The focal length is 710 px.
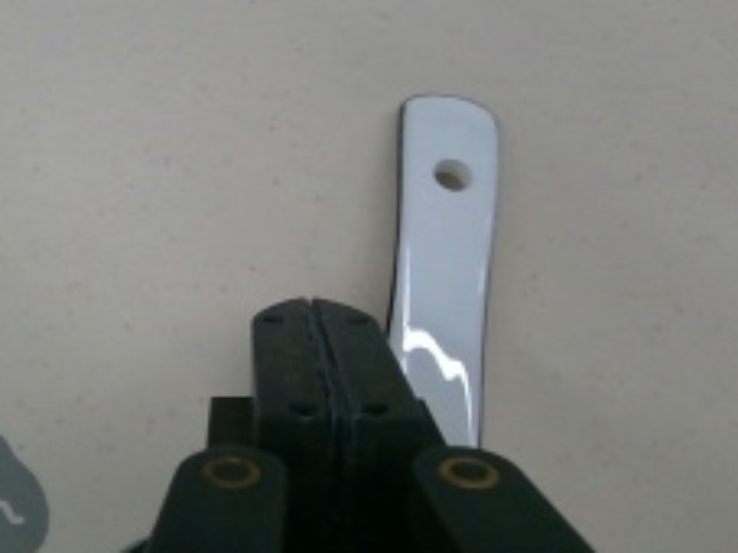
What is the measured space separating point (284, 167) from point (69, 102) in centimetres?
4.2

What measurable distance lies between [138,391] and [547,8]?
0.341 ft

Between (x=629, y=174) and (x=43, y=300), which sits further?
(x=629, y=174)

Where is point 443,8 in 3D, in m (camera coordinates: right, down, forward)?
(0.013, -0.051, 0.140)

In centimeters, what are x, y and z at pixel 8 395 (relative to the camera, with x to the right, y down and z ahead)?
(-6.0, 2.0, 10.9)

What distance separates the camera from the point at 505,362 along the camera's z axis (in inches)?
4.80

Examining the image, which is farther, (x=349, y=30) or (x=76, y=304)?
(x=349, y=30)

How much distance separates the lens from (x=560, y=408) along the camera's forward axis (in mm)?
121

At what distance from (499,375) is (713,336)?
0.037 meters

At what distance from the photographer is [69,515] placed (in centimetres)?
10.5

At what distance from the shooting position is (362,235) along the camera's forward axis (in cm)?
12.5

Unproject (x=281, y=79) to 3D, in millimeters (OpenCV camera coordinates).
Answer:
(-17, -36, 132)

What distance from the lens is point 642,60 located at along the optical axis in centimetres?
14.2

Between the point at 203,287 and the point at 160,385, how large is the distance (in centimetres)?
1.8

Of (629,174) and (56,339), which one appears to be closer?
(56,339)

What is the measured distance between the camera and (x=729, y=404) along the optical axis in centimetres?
12.5

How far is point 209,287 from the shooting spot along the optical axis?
4.67 inches

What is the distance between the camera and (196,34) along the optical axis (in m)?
0.132

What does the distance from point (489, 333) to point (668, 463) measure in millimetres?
34

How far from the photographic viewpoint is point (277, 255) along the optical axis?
0.122 metres
